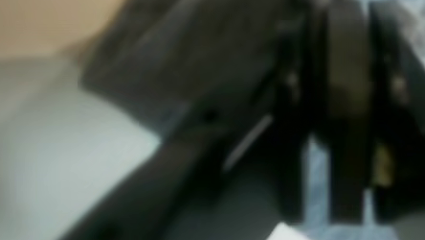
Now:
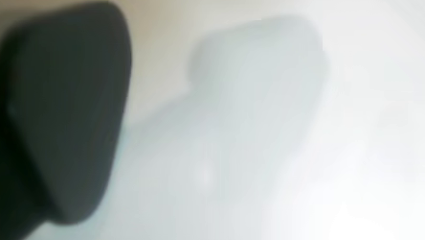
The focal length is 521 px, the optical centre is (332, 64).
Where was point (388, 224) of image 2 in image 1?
out of view
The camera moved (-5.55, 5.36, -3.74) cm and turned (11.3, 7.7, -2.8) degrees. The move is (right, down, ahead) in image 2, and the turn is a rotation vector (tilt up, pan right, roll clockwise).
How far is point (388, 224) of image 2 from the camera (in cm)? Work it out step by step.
In image 1: out of view, so can't triangulate
Estimated depth ≈ 17.8 cm
